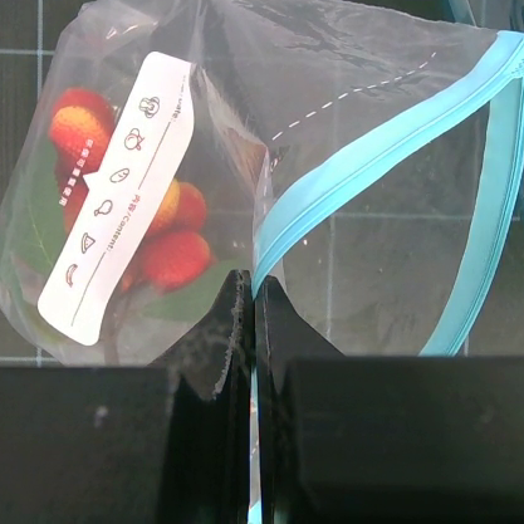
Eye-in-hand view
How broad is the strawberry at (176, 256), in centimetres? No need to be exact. 5cm.
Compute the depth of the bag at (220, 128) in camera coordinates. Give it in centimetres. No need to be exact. 35cm.
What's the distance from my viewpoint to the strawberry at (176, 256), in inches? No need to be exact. 14in.
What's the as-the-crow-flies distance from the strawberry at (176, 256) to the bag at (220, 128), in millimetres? 95mm.
